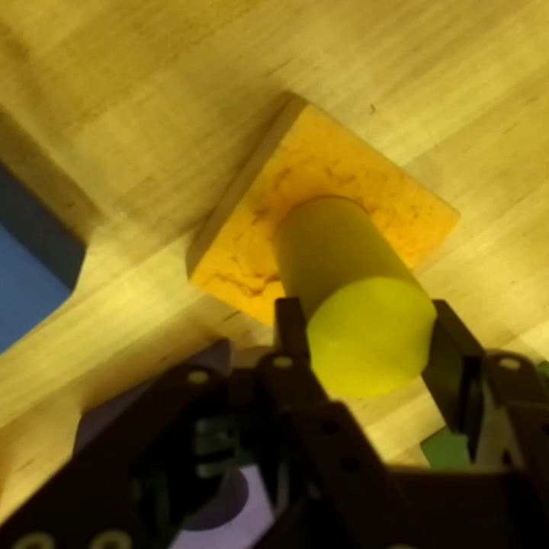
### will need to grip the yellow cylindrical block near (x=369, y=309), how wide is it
Approximately 3.1 cm

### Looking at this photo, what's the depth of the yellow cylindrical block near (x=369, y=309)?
Approximately 14.7 cm

